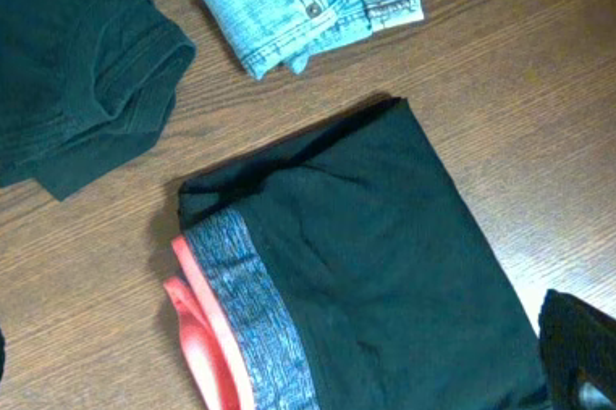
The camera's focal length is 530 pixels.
Do I correct left or right to get aligned with the black garment located at x=50, y=57?
left
From the fingertips, how far forward (along the gripper axis) is the black garment located at x=50, y=57? No need to be exact.
25 cm
